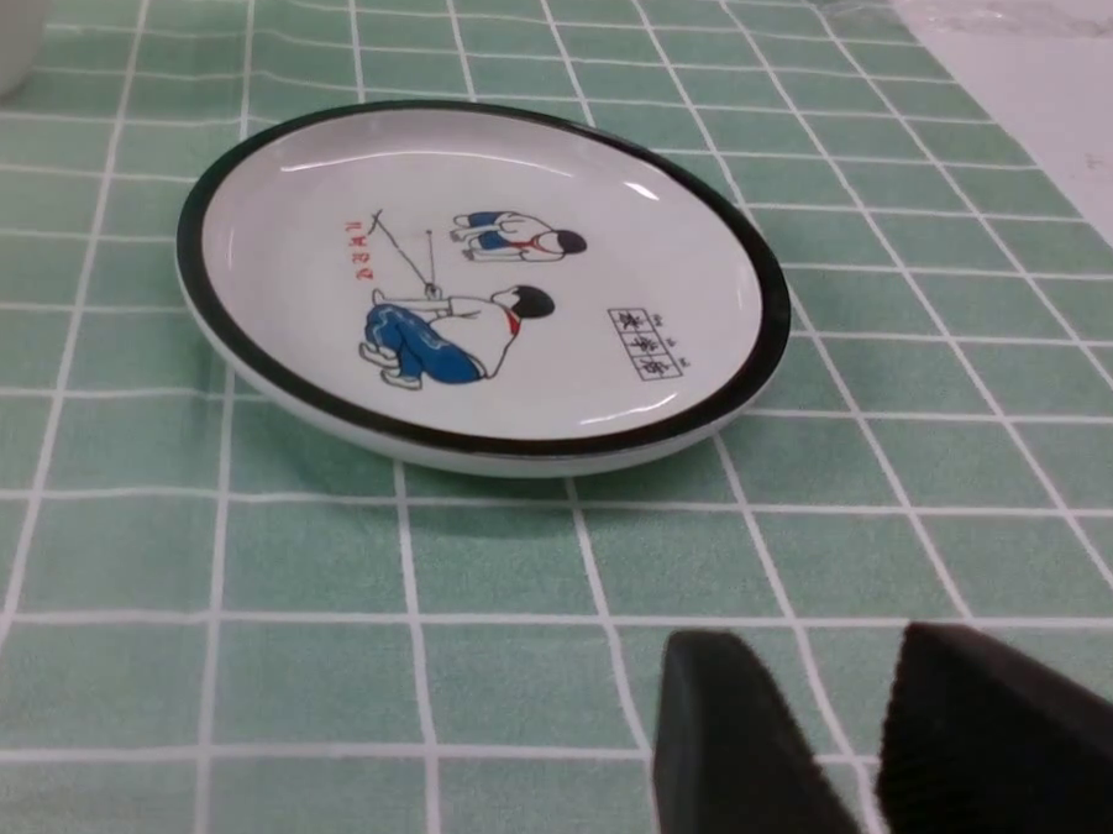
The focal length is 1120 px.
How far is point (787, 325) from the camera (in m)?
0.345
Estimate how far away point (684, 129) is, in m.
0.480
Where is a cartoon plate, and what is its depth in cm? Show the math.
Pixel: (477, 283)
Endpoints: (178, 233), (785, 345)
Apparent size = √((785 − 178)² + (345 − 233)²) = 617 px
Real size ≈ 18.7 cm
Depth = focal length × real size ÷ apparent size = 1120 × 18.7 ÷ 617 = 33.9 cm
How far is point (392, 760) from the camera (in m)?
0.245
